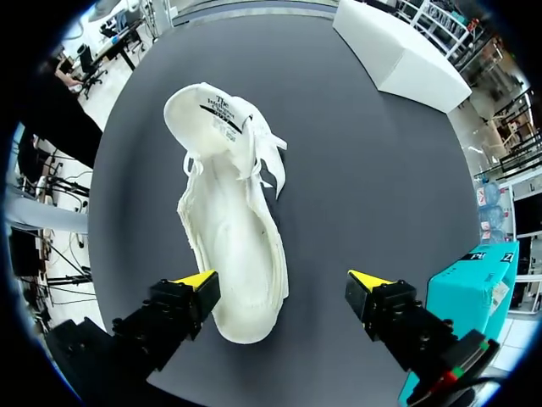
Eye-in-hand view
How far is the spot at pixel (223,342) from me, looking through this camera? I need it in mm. 200
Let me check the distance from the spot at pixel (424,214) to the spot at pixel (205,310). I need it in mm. 354
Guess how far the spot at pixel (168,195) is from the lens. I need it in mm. 230
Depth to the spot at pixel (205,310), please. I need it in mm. 79
